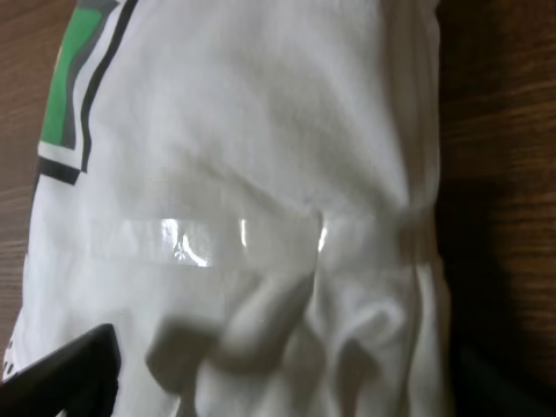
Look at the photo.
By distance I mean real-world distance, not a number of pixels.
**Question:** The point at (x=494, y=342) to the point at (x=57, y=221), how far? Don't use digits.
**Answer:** Fifteen centimetres

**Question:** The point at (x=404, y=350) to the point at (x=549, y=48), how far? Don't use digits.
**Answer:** Nine centimetres

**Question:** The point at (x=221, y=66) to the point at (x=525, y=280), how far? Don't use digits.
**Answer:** Ten centimetres

